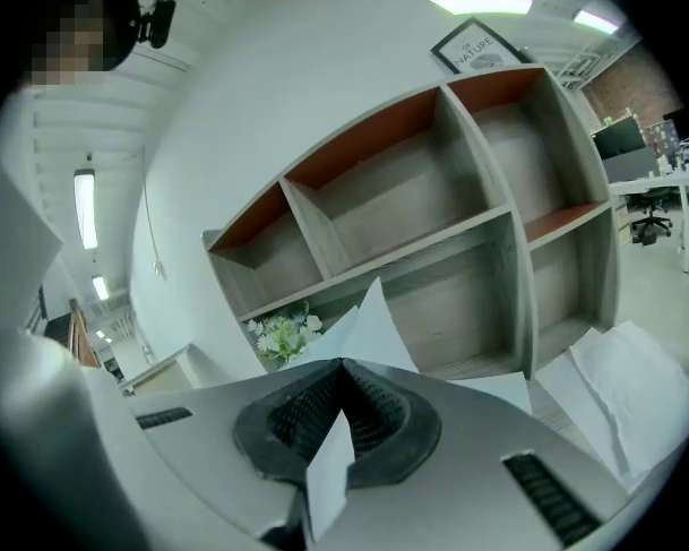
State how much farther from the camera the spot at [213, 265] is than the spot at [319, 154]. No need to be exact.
14 centimeters.
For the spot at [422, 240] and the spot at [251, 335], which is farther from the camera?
The spot at [251, 335].
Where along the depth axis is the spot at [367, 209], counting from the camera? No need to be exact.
36 centimeters.
